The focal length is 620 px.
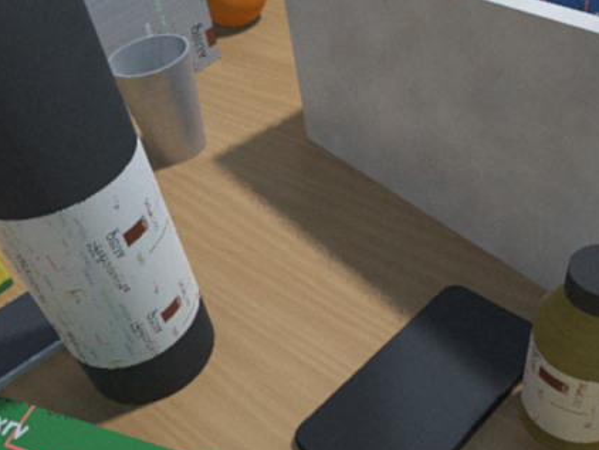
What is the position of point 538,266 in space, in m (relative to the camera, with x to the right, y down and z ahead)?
(0.148, 0.026, 0.392)

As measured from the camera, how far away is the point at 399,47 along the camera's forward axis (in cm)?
39.8

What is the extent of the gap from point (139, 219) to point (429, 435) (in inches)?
7.40

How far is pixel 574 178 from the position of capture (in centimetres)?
33.5

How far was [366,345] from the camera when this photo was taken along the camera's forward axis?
0.39m

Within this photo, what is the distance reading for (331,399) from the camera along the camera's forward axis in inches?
13.79

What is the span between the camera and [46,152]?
25.7cm

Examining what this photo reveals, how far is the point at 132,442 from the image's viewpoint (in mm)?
304

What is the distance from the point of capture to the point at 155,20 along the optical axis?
62.9 centimetres

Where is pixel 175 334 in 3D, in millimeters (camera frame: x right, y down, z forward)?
(-72, 64, 356)

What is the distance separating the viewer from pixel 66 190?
0.888 feet
